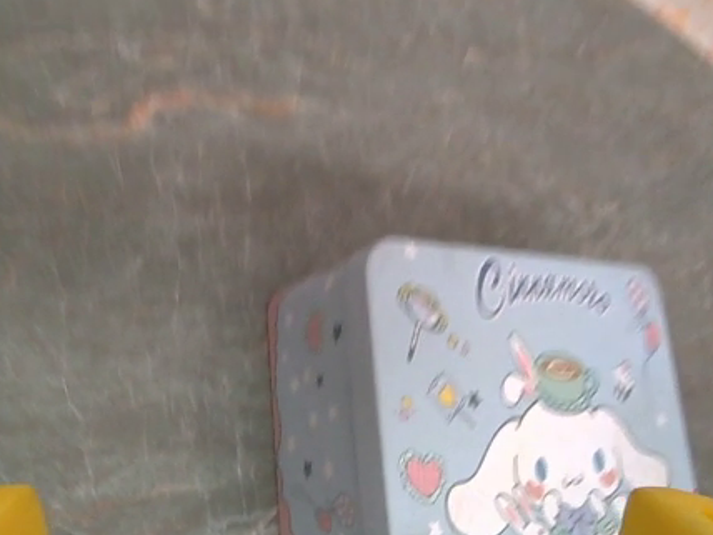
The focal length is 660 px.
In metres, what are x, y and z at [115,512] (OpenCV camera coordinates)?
(-0.084, 0.085, 0.222)

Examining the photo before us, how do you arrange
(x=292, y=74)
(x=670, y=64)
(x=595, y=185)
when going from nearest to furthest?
(x=292, y=74)
(x=595, y=185)
(x=670, y=64)

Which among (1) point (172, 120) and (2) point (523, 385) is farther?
(1) point (172, 120)

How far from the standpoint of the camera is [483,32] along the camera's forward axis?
0.42 m

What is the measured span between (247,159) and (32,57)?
0.09 m

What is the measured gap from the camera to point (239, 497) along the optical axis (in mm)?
249

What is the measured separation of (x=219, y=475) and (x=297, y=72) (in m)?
0.19

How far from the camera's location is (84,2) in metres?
0.26

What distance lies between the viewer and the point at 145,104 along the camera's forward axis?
267 millimetres

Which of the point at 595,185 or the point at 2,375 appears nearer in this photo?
the point at 2,375

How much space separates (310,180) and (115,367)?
0.411 ft

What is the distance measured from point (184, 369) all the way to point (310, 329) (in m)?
0.05

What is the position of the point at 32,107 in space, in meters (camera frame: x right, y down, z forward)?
(-0.121, -0.060, 0.239)

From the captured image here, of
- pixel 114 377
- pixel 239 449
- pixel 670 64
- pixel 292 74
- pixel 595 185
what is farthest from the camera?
pixel 670 64

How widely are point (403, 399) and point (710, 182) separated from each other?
451 mm

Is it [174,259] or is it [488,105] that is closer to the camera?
[174,259]

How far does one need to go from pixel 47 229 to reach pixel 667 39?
53.7 cm

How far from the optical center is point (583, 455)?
25.7 centimetres

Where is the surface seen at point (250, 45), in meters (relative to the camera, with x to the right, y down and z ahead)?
(-0.050, -0.104, 0.306)

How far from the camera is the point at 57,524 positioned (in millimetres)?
210

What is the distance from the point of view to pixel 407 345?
0.714ft

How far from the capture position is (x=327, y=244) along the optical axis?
0.30 metres

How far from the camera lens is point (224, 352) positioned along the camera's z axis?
0.855 feet
